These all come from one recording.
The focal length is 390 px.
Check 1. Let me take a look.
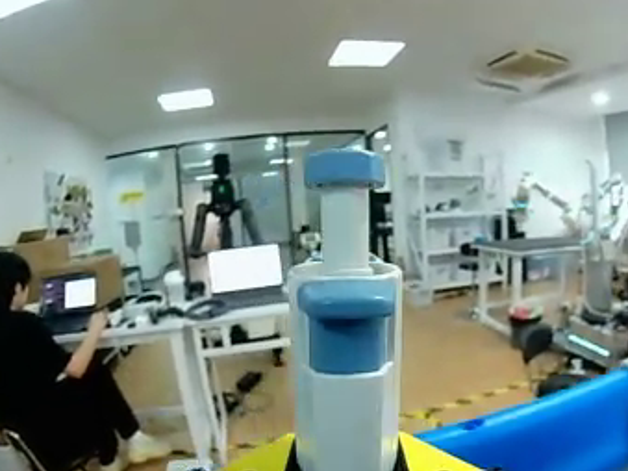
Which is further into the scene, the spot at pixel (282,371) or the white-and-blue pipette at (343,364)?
spot at pixel (282,371)
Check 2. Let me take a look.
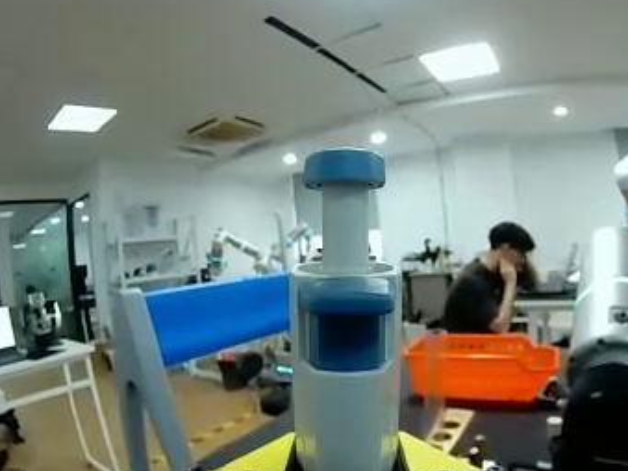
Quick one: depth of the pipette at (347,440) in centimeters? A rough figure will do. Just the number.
8
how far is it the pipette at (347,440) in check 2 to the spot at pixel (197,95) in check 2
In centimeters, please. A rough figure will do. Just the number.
374
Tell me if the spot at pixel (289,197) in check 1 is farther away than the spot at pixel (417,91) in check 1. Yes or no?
yes
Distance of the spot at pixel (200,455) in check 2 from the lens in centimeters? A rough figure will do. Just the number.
191
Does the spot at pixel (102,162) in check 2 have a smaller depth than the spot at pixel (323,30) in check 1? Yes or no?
no
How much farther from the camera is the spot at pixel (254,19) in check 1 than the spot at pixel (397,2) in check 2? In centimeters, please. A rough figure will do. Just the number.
49
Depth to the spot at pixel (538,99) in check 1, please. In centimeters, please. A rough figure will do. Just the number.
428
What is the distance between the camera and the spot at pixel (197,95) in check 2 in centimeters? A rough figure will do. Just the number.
339
